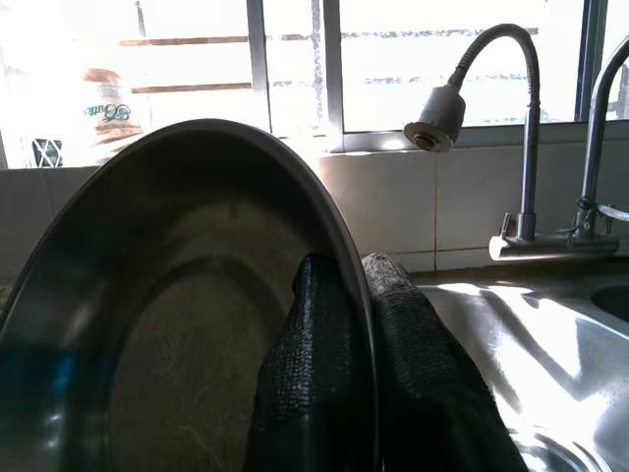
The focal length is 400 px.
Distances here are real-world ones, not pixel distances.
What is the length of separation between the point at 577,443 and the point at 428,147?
1.217 feet

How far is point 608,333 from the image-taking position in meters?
0.412

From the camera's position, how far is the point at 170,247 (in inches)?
6.63

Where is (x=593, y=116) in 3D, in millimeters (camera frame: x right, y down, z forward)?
(345, -143, 488)

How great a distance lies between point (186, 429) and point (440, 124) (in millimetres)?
306

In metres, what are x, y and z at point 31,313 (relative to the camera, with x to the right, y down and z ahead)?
(-0.115, 0.033, 0.162)

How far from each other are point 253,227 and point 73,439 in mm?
112

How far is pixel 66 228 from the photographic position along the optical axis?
0.525 ft

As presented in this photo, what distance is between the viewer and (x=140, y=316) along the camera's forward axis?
17.1 cm

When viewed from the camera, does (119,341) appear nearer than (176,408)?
No

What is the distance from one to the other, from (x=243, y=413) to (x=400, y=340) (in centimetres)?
8.4

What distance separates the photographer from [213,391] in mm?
138

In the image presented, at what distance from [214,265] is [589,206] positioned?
51.7 centimetres

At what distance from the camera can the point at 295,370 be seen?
6.0cm

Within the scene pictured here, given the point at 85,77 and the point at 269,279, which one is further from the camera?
the point at 85,77

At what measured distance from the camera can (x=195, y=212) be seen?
6.33 inches

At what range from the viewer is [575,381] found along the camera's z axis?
0.449m

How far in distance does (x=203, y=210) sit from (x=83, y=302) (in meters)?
0.069

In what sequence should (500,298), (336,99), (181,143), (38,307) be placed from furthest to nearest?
(336,99) → (500,298) → (38,307) → (181,143)

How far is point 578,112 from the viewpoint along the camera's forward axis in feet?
2.185

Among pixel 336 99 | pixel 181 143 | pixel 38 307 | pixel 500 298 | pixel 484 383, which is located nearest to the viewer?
pixel 484 383

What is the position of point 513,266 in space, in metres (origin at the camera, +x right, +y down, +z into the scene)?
(0.307, 0.053, 0.609)

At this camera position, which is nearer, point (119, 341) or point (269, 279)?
point (269, 279)
